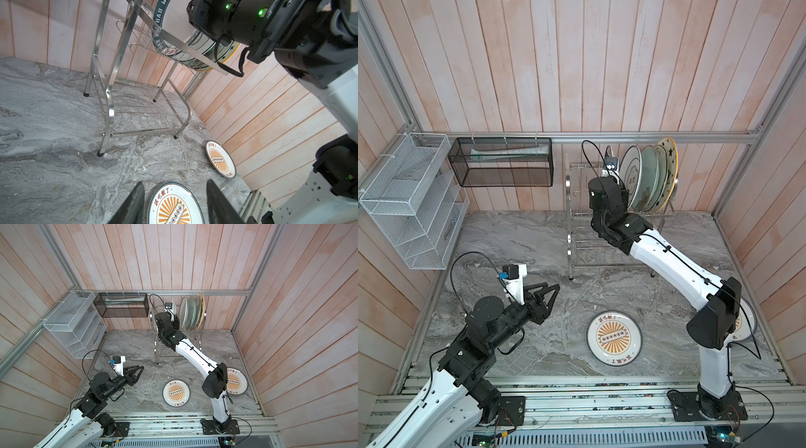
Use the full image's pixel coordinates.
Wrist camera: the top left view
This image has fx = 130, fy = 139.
- How far is the dish rack at pixel x=110, y=112 from the end of the gripper fingers, in cm? Roughly is fine.
= 24
